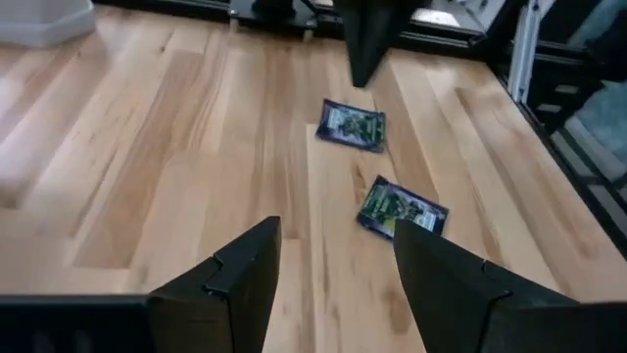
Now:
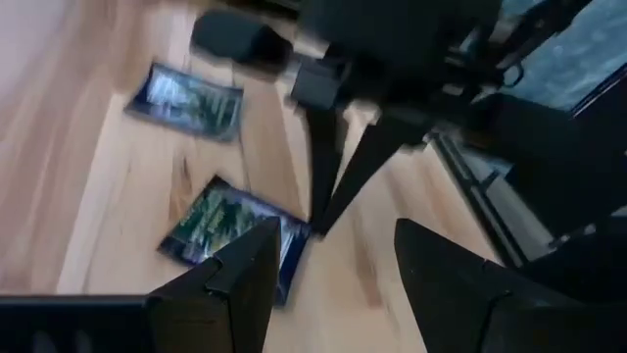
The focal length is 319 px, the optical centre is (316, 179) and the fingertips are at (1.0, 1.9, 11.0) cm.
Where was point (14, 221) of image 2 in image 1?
[282, 205]
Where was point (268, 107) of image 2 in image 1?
[403, 124]
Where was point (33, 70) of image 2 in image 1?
[264, 114]
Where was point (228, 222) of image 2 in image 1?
[393, 205]
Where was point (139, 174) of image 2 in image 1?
[333, 176]
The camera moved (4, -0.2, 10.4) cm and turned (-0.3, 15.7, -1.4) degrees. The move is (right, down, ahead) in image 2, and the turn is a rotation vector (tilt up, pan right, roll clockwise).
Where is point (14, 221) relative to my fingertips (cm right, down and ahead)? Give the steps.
Match in image 1: (282, 205)
Lens distortion: small
With the camera's turn undone = (282, 205) rotated by (0.3, -15.7, 1.4) degrees = (188, 203)
Disparity in x = 188 − 14 = 174 px
Pixels from centre = 188 − 316 = -128 px
Depth = (focal length × move right − pixels from centre × move ahead) ÷ disparity = (319 × 4 − (-128) × 10.4) ÷ 174 = (1276 − (-1331.2)) ÷ 174 = 2607.2 ÷ 174 = 15.0 cm
Right of the camera ≈ -14.4 cm
Down from the camera ≈ 2.0 cm
Offset = (right, down, depth) − fingertips = (-14.4, 2.0, 15.0) − (1.0, 1.9, 11.0) = (-15.4, 0.1, 4.0) cm
Between the fingers? no
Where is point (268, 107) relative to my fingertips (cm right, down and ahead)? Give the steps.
Match in image 1: (403, 124)
Lens distortion: small
With the camera's turn undone = (403, 124) rotated by (0.3, -15.7, 1.4) degrees = (315, 125)
Disparity in x = 315 − 268 = 47 px
Pixels from centre = 315 − 316 = -1 px
Depth = (focal length × move right − pixels from centre × move ahead) ÷ disparity = (319 × 4 − (-1) × 10.4) ÷ 47 = (1276 − (-10.4)) ÷ 47 = 1286.4 ÷ 47 = 27.4 cm
Right of the camera = (x − centre x) × depth ÷ focal length = (268 − 316) × 27.4 ÷ 319 = -4.1 cm
Down from the camera = (y − centre y) × depth ÷ focal length = (107 − 179) × 27.4 ÷ 319 = -6.2 cm
Offset = (right, down, depth) − fingertips = (-4.1, -6.2, 27.4) − (1.0, 1.9, 11.0) = (-5.1, -8.1, 16.4) cm
Between the fingers? no
